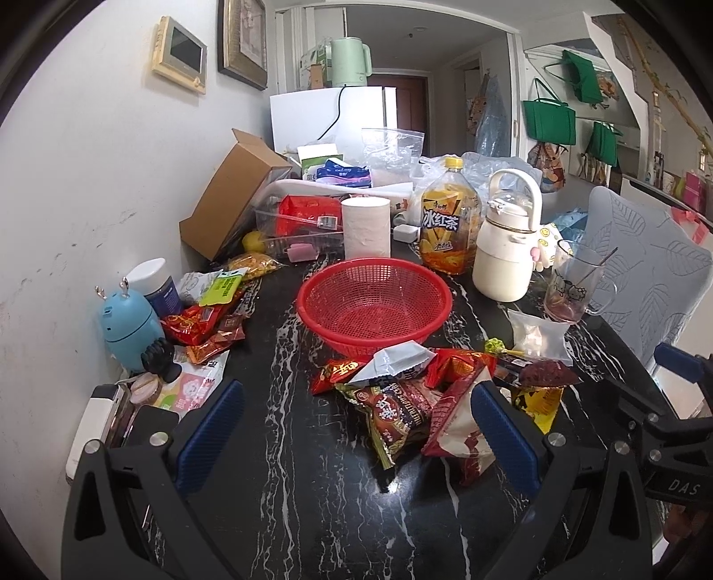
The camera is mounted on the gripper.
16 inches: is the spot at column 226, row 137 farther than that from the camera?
yes

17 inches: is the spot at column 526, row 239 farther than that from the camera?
no

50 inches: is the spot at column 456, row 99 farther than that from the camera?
yes

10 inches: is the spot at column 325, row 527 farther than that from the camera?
no

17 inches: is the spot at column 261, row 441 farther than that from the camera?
no

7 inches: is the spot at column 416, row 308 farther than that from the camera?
yes

